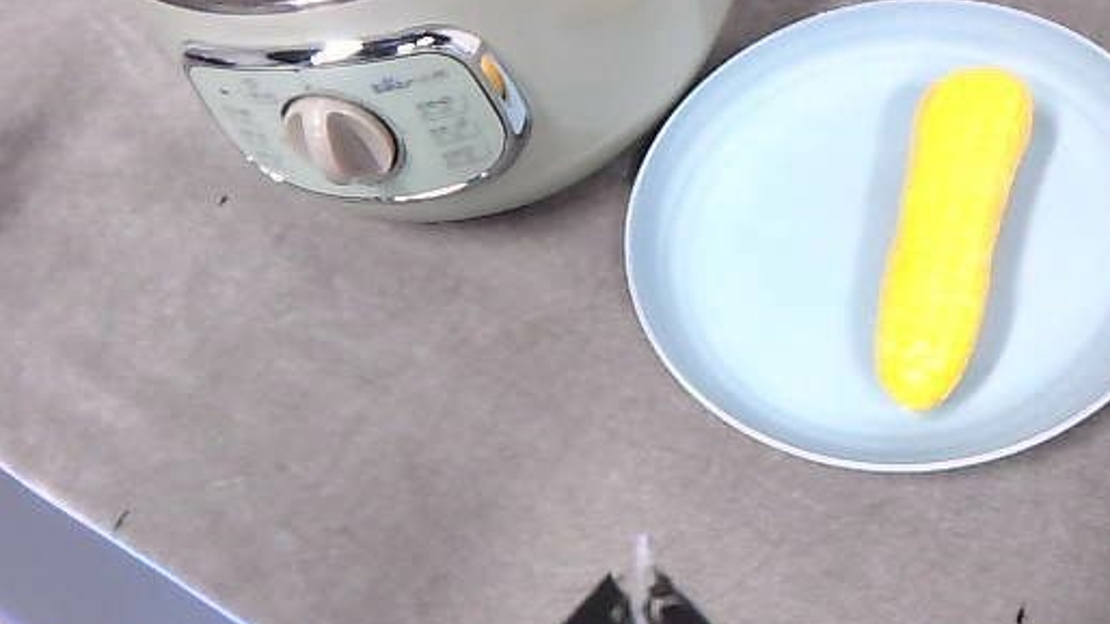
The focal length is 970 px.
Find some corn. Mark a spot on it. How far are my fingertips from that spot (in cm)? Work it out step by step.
Where the fingertips would meet: at (636, 594), depth ≈ 13.4 cm
Corn: at (949, 236), depth ≈ 33.3 cm
Forward = object depth - fingertip depth = 33.3 - 13.4 = 19.9 cm
Right of the fingertips ≈ 10.7 cm
Down from the fingertips ≈ -8.4 cm
Distance = √(forward² + right² + down²) = √(19.9² + 10.7² + (-8.4)²) = 24.1 cm
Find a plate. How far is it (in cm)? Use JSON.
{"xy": [750, 260], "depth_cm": 38.2}
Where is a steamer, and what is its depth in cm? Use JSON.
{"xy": [579, 44], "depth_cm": 34.3}
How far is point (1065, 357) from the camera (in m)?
0.340
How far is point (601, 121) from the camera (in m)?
0.373
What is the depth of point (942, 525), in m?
0.329
